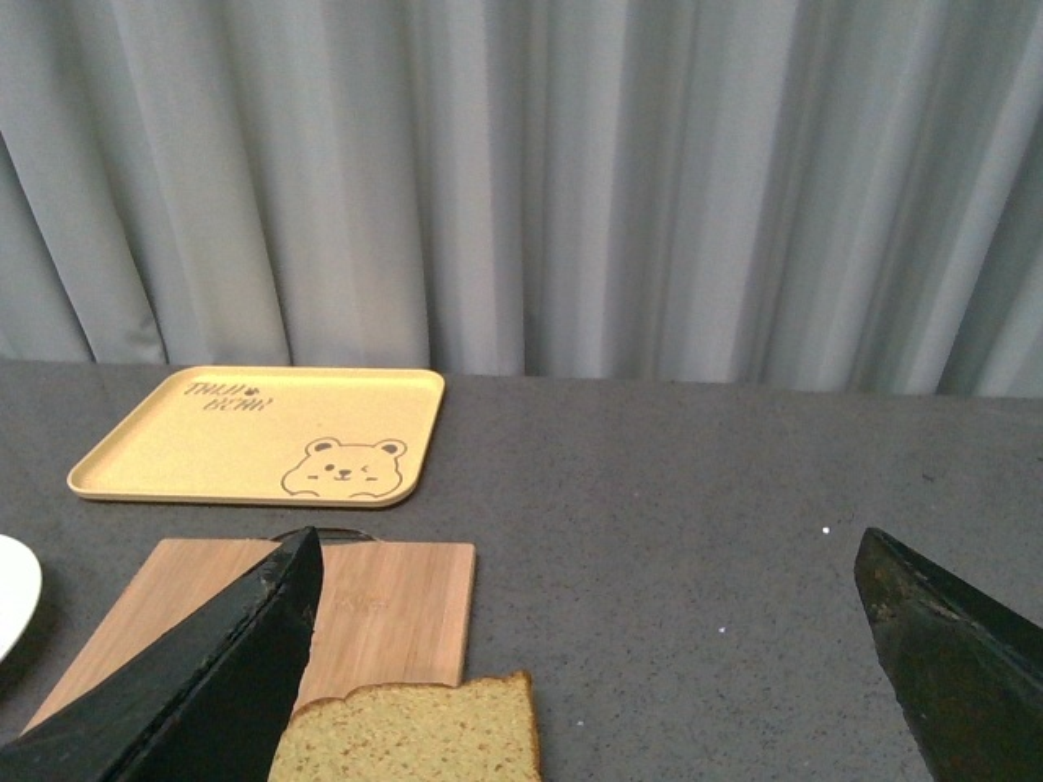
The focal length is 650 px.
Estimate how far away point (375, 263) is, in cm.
66.7
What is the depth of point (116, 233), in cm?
68.6
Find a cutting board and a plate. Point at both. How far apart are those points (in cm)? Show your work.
Cutting board: at (396, 598), depth ≈ 43.5 cm
Plate: at (248, 435), depth ≈ 63.1 cm
Difference in the image plane ≈ 20.7 cm
Depth difference = 63.1 − 43.5 = 19.6 cm
Distance = √(difference in the image plane² + depth difference²) = √(20.7² + 19.6²) = 28.5 cm
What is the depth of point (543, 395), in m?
0.701
